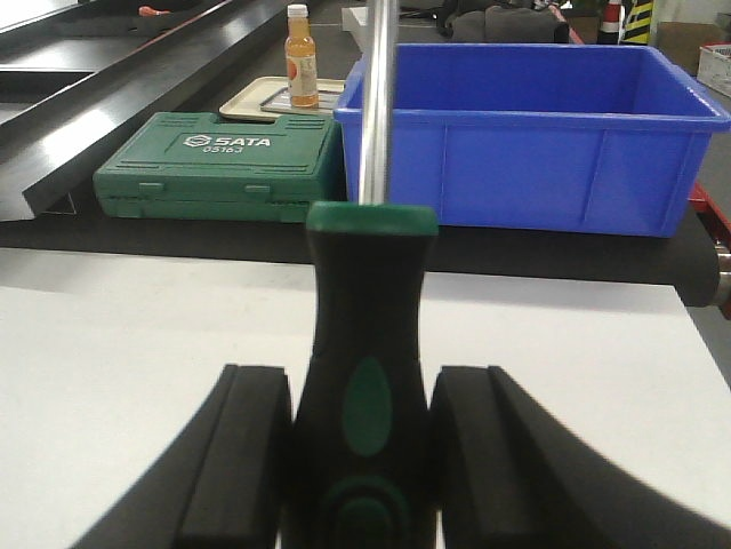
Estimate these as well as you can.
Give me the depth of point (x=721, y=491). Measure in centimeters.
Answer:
Approximately 49.8 cm.
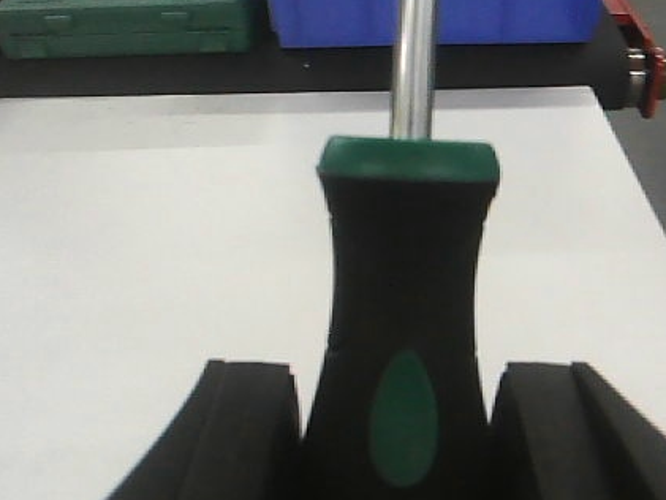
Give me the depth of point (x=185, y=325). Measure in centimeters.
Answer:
Approximately 70.5 cm.
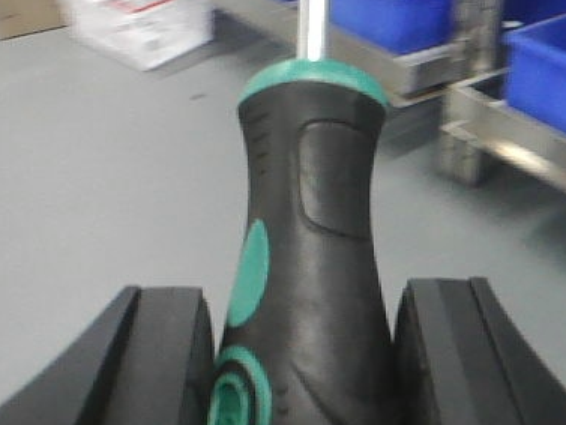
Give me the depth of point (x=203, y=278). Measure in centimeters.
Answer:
Approximately 167.6 cm.
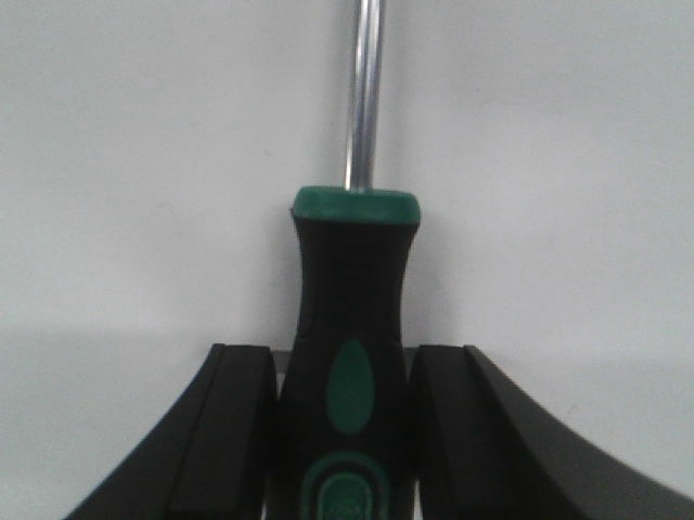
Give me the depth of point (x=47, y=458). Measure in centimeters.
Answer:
Approximately 15.0 cm.
